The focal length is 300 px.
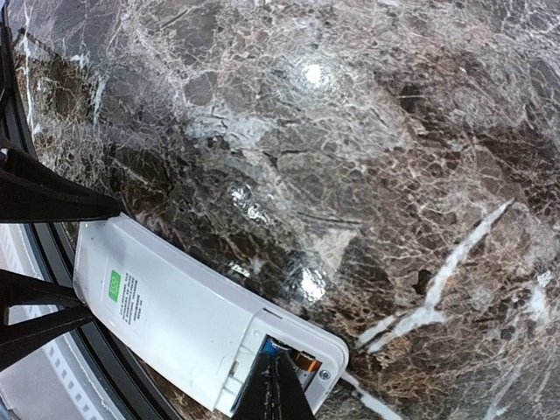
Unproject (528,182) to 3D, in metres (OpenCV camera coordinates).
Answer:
(0.085, -0.009, 0.074)

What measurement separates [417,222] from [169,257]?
9.1cm

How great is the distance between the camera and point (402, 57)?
0.289 feet

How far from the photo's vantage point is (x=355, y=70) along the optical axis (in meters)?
0.095

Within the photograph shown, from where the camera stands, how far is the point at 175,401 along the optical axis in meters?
0.133

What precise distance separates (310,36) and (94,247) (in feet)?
0.431

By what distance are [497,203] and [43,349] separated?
324mm

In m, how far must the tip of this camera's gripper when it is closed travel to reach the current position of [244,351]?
0.011

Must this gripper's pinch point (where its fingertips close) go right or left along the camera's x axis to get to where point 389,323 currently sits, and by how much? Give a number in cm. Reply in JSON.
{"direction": "right", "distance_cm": 4.0}

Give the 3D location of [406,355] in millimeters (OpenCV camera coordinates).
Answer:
(48, 52, 91)

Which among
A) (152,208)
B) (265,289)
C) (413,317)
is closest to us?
(413,317)

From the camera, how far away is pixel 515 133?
0.074m

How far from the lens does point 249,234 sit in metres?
0.112

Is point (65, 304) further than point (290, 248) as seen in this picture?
Yes

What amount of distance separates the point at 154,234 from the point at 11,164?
0.261ft

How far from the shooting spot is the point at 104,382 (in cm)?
15.8

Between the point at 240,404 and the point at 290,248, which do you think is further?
the point at 290,248

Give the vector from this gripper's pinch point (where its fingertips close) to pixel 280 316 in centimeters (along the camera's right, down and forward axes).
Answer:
(0.3, -1.6, 0.5)

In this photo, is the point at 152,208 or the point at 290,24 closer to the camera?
the point at 290,24

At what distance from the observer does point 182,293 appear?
0.105m

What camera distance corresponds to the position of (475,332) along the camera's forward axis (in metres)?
0.081

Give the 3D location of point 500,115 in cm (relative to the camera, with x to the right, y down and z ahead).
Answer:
(7.6, -3.2, 7.6)

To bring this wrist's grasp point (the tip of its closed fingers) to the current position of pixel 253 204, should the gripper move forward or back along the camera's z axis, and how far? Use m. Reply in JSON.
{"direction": "forward", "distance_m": 0.018}

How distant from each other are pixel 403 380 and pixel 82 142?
0.204 metres

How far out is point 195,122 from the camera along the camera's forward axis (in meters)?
0.120

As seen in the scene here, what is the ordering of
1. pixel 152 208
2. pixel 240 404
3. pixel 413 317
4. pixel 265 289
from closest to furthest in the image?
pixel 240 404
pixel 413 317
pixel 265 289
pixel 152 208

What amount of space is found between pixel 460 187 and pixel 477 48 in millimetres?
51
